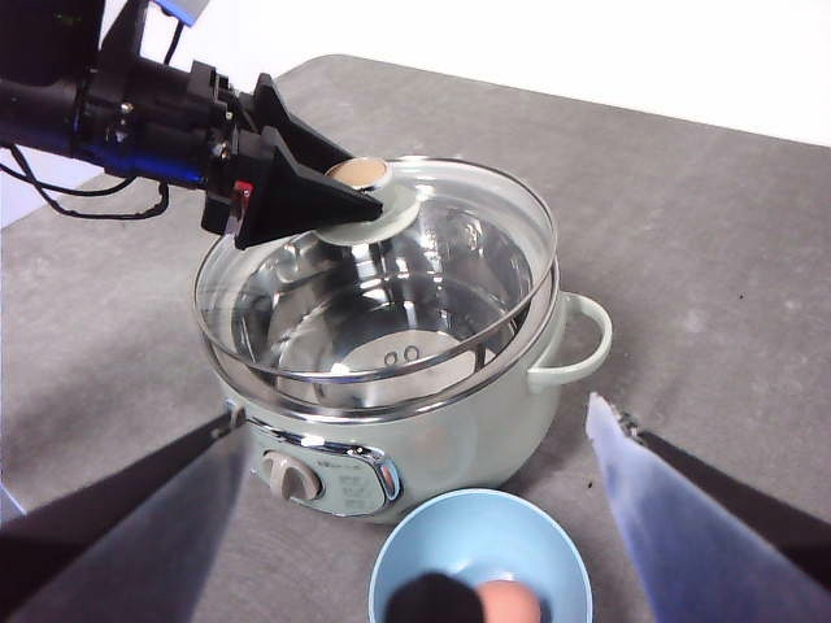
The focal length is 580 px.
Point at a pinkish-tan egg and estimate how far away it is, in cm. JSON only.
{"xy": [508, 602], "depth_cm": 34.6}
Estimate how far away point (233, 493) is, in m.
0.119
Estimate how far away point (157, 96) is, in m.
0.291
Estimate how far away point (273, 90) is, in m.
0.348
